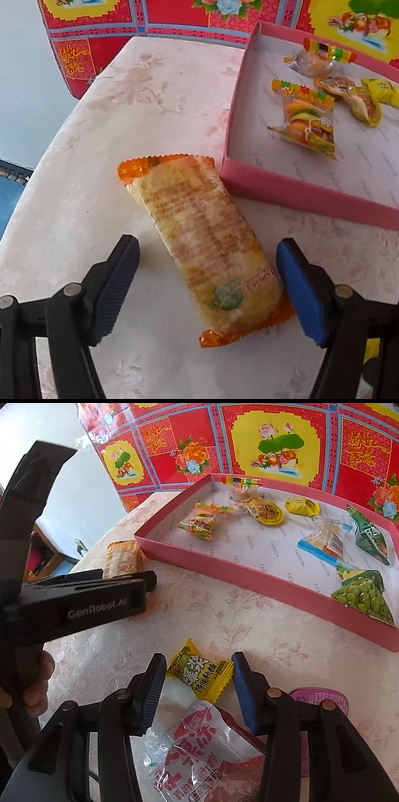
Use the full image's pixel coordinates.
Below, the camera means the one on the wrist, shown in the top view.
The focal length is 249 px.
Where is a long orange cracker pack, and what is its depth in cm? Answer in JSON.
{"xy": [206, 244], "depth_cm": 10.4}
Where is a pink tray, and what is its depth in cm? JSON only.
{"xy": [338, 201], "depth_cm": 11.3}
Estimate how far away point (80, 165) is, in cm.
14.2
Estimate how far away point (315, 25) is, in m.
0.19
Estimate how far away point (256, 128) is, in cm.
16.5
